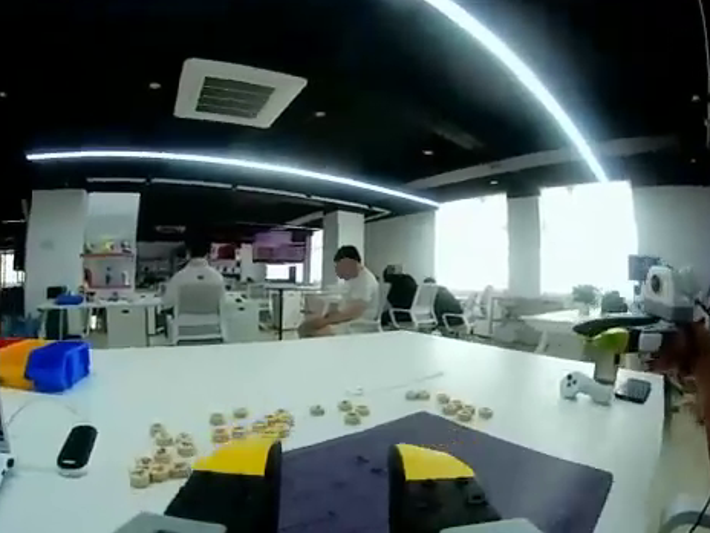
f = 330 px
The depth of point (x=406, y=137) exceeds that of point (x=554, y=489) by three hundred thirty-three centimetres.
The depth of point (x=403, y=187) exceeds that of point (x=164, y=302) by three hundred two centimetres.
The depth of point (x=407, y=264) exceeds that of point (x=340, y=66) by four hundred fourteen centimetres.
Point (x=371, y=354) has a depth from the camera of one hundred centimetres.
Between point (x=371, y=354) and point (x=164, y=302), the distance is two hundred twenty-two centimetres.
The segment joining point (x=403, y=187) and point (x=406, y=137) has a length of one hundred eighty-nine centimetres.
